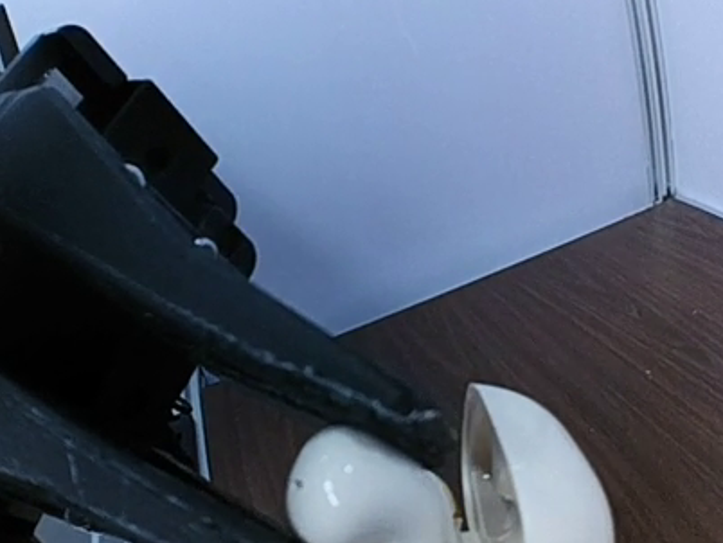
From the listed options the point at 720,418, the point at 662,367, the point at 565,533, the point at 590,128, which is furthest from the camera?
the point at 590,128

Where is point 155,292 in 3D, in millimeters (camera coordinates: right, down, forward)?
(-23, 2, 66)

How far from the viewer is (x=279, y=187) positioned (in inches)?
27.53

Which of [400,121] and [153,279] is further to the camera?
[400,121]

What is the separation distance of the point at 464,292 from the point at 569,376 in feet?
0.71

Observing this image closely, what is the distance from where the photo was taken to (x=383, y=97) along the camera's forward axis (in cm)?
69.8

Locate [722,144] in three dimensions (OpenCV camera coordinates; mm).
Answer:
(481, -171, 707)

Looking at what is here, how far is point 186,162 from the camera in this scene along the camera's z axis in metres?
0.14

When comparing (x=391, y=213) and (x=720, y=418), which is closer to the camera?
(x=720, y=418)

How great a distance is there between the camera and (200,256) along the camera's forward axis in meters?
0.07

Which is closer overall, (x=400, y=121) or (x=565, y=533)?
(x=565, y=533)

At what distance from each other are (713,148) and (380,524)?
842 mm

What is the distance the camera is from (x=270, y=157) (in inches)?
26.96

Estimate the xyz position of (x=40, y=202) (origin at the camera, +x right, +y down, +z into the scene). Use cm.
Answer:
(-4.2, -0.9, 7.3)

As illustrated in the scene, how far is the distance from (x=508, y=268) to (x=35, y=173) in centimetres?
72.0

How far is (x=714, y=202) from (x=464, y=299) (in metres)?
0.40

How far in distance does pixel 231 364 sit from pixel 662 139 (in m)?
0.90

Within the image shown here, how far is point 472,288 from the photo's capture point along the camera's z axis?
73.8 cm

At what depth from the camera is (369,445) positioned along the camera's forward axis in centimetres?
6.3

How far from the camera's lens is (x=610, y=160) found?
2.699 ft

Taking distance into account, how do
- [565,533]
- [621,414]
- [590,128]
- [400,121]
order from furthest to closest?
[590,128]
[400,121]
[621,414]
[565,533]

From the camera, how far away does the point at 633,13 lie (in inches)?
29.39

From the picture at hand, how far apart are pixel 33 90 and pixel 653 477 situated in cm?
46.9
